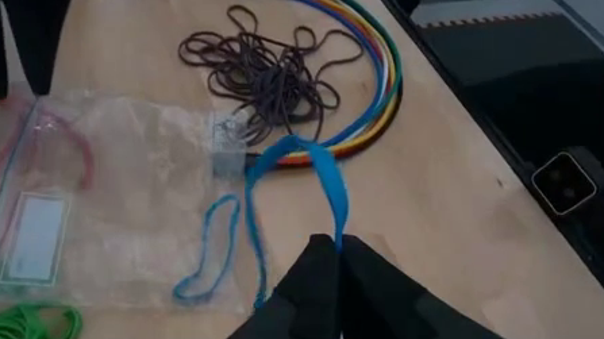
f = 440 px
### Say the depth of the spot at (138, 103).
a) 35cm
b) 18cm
a

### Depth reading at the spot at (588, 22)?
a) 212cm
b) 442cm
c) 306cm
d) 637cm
a

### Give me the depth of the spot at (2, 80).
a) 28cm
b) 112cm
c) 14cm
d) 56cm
a

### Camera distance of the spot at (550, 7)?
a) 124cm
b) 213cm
b

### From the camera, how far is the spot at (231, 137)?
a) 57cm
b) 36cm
b

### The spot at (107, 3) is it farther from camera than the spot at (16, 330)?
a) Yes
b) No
a

